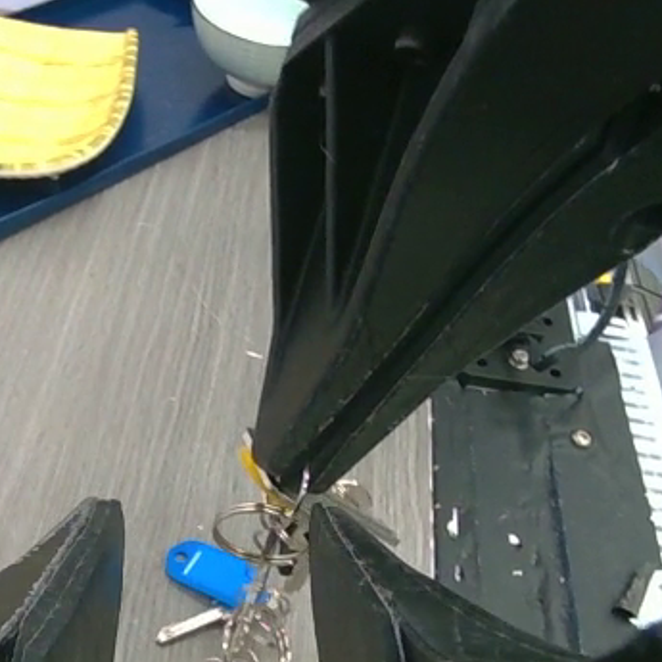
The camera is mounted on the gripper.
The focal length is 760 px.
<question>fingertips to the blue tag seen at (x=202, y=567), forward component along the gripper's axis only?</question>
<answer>Roughly 3.1 in ahead of the tips.</answer>
